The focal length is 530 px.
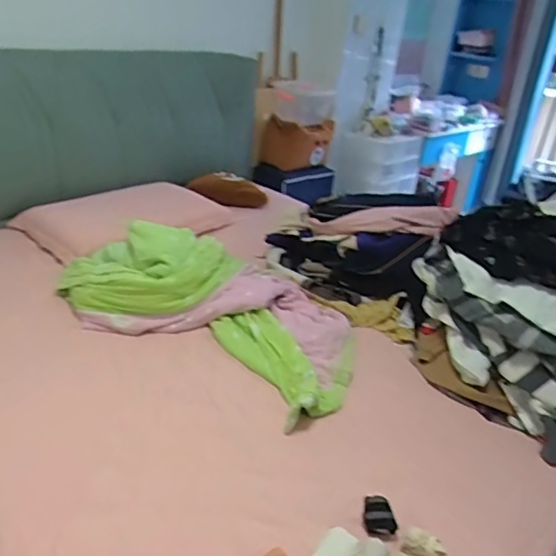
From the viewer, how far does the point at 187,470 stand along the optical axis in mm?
1064

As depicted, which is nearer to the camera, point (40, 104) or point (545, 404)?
point (545, 404)

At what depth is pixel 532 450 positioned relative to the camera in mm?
1251

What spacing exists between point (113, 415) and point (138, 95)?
1518 mm

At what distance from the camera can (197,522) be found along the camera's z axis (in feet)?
3.22

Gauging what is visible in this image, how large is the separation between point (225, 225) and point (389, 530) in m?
1.39

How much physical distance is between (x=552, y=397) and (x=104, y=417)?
1014 millimetres

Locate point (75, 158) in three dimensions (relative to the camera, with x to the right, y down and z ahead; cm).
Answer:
(-80.2, -47.3, 211.9)

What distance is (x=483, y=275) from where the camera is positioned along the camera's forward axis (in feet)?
4.56

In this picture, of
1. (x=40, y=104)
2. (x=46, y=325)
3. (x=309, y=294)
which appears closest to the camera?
(x=46, y=325)

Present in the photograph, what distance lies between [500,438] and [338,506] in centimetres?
49.1

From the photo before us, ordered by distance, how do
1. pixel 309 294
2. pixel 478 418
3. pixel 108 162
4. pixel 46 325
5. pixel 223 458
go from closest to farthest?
pixel 223 458 < pixel 478 418 < pixel 46 325 < pixel 309 294 < pixel 108 162

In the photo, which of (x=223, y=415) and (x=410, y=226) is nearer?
(x=223, y=415)

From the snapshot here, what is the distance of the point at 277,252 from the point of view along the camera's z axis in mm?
1959

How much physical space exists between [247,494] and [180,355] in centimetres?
46.1

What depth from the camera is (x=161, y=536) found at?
37.25 inches

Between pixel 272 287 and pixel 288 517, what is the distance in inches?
31.78

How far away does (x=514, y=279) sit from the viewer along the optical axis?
1321 mm

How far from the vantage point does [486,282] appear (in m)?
1.38

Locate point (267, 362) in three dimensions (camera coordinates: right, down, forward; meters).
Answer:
(-0.026, 0.221, 1.396)

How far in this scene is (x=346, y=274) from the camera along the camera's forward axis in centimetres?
179.0

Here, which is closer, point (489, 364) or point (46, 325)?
point (489, 364)

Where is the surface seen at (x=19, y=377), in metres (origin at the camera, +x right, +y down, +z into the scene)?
(-0.619, 0.238, 1.282)
